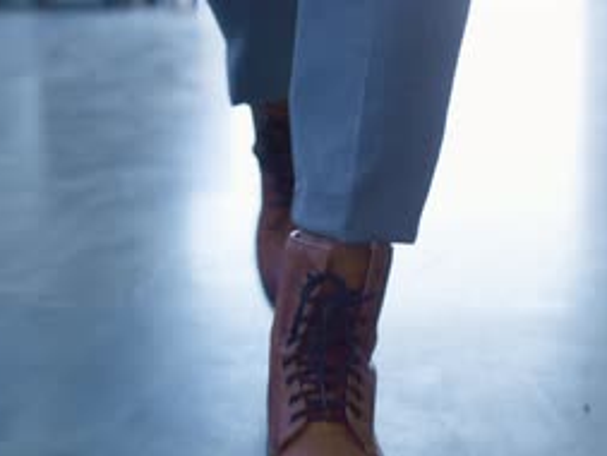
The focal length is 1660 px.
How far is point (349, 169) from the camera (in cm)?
130.5
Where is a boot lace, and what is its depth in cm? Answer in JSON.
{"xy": [325, 349], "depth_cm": 138.2}
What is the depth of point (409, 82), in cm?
129.5
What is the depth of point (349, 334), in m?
1.385
